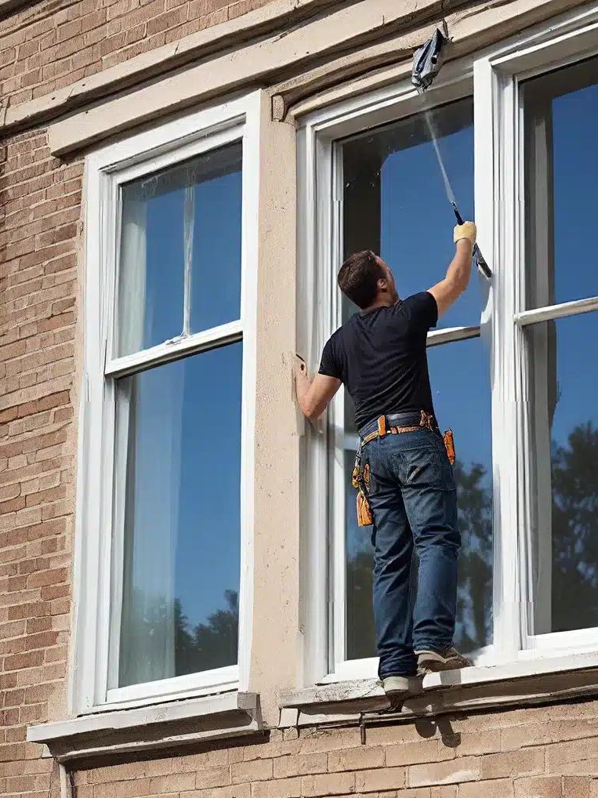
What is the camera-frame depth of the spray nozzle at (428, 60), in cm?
705.1
